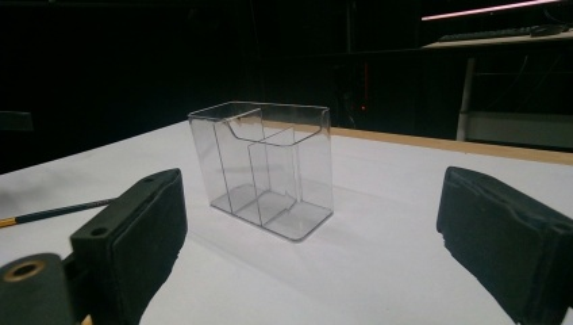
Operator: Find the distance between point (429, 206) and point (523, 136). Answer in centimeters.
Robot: roughly 153.8 cm
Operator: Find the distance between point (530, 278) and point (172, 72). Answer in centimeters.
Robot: roughly 130.9 cm
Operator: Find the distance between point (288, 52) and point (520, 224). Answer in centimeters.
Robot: roughly 173.7 cm
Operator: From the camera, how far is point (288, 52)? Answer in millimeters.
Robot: roughly 1678 mm
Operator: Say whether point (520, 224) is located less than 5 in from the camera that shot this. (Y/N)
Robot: Y
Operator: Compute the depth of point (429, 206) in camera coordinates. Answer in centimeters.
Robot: roughly 27.6 cm
